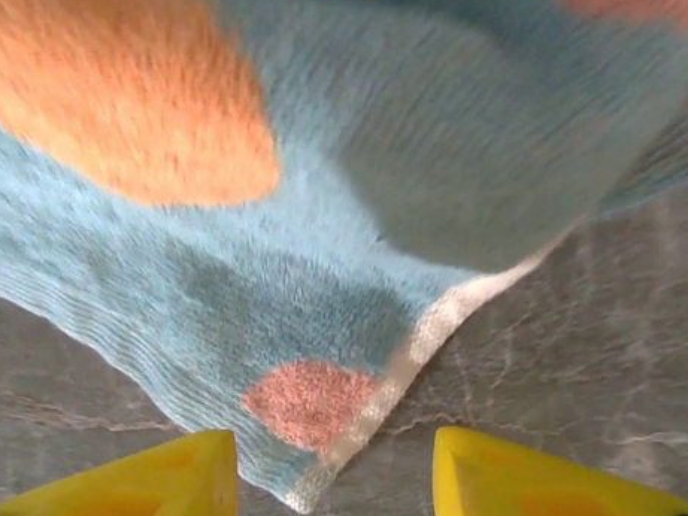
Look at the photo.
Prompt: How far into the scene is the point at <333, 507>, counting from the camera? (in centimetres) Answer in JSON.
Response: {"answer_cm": 12.8}

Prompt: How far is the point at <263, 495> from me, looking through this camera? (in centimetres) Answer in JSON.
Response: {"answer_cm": 13.2}

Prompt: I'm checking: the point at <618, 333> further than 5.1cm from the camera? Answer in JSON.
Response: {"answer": true}

